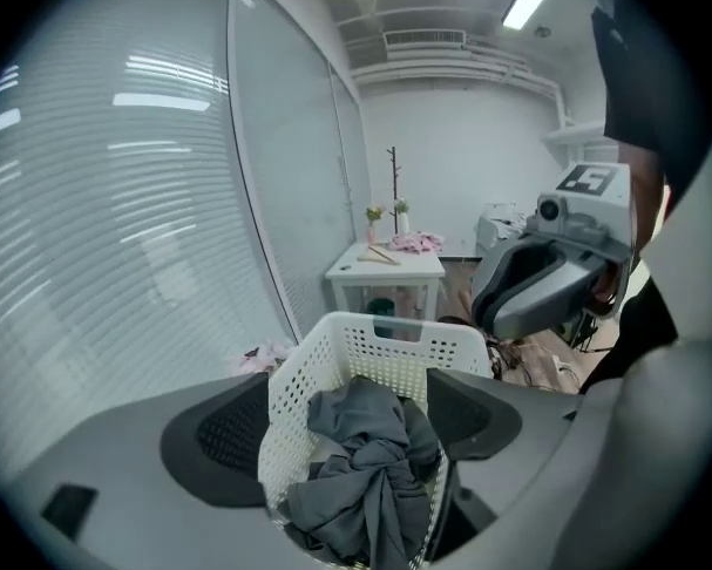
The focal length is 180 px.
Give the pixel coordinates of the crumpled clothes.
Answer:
(367, 466)

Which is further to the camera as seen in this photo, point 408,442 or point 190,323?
point 190,323

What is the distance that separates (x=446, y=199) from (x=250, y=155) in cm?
255.1

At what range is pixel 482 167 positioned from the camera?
76.59 inches

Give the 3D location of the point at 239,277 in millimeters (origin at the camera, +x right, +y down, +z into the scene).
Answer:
(-344, -24, 467)

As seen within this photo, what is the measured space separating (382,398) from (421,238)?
1.074 metres

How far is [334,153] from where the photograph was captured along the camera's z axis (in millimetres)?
1080

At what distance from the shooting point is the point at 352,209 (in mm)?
1480

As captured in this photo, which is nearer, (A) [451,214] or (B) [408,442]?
(B) [408,442]

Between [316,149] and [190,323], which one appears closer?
[190,323]

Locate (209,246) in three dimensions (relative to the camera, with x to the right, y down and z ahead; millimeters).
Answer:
(-371, -99, 367)

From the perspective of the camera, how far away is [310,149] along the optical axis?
0.781m

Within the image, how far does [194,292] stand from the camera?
13.02 inches

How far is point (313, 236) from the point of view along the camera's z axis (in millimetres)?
868

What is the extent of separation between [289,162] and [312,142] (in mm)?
299

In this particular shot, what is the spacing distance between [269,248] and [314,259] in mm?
340

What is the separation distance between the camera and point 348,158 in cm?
137.1

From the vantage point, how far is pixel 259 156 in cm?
48.1

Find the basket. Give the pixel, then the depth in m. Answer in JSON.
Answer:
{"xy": [378, 344], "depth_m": 0.300}
